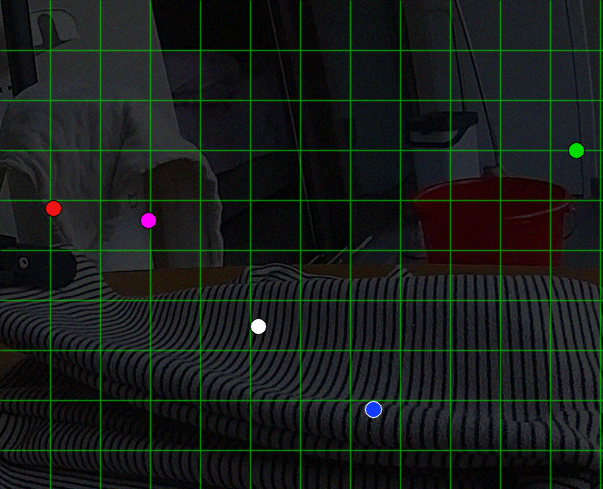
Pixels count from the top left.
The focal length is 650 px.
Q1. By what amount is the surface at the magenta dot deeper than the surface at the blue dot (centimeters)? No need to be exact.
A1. ~46cm.

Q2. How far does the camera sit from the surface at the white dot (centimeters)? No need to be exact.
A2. ~24cm.

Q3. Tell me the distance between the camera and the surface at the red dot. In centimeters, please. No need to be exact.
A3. ~53cm.

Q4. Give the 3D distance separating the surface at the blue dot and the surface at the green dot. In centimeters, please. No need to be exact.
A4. ~246cm.

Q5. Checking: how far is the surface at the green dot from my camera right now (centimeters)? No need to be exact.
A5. ~237cm.

